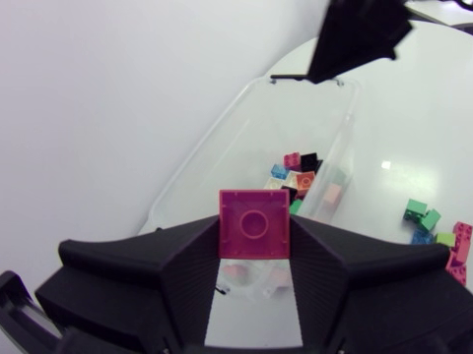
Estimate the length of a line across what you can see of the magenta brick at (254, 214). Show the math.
Real span: about 3.1 cm
Edge pixels: (254, 190), (254, 259)
Apparent span = 259 - 190 = 69 px
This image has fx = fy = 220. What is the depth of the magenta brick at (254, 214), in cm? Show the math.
Depth = focal length * real span / apparent span = 220 * 3.1 / 69 = 9.9 cm
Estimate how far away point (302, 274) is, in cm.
7.5
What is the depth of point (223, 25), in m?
0.568
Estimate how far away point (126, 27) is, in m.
0.378
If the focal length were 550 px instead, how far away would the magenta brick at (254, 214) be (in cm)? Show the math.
Depth = focal length * real span / apparent span = 550 * 3.1 / 69 = 24.7 cm
